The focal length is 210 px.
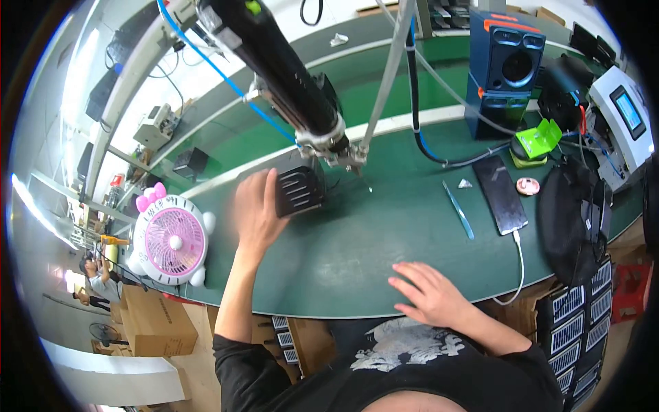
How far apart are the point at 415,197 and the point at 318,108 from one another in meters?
0.290

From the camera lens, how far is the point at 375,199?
429 mm

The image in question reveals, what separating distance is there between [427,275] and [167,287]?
84.2cm

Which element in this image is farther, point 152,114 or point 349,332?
point 152,114

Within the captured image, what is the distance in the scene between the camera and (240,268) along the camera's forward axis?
13.21 inches

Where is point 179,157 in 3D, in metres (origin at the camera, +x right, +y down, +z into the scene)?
(-0.697, -0.215, 0.724)

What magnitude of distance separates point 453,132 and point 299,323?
0.662 metres

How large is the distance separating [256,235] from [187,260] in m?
0.443

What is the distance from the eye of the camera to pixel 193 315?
157.4 cm

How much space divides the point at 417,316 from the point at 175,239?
23.17 inches

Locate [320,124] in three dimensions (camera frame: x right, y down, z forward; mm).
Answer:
(-16, -78, 190)

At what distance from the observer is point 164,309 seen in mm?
1265

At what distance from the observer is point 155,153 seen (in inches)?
47.82

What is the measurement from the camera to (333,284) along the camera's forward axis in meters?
0.405

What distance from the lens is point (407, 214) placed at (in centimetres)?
39.3

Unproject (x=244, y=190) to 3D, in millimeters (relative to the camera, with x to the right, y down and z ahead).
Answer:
(-154, -26, 326)

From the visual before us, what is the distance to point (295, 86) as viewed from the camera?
0.147 metres

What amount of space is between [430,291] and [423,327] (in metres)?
0.198

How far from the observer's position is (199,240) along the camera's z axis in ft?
1.768
